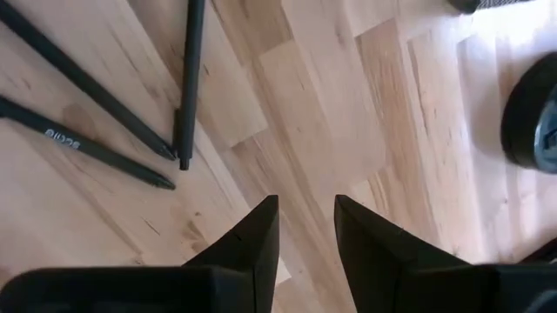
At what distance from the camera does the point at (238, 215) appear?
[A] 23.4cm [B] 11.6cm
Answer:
A
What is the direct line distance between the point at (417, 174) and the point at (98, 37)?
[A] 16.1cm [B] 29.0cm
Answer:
B
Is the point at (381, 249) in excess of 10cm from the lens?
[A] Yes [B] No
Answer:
B
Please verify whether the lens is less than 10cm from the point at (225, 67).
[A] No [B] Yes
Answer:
A
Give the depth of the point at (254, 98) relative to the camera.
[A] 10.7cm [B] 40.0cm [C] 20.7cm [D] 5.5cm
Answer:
C
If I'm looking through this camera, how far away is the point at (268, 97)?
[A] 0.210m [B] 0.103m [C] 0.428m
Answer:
A
